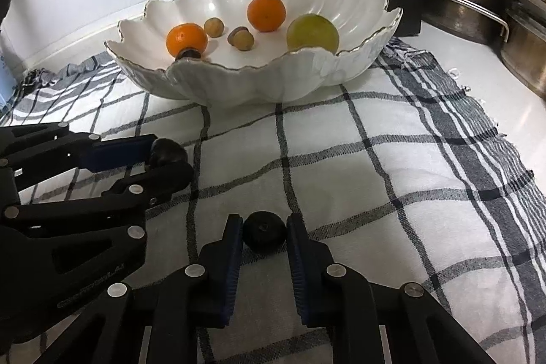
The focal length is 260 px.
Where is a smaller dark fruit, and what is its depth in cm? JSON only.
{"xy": [263, 232], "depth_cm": 12.0}
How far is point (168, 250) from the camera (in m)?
0.135
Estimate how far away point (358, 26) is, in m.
0.239
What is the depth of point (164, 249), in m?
0.135
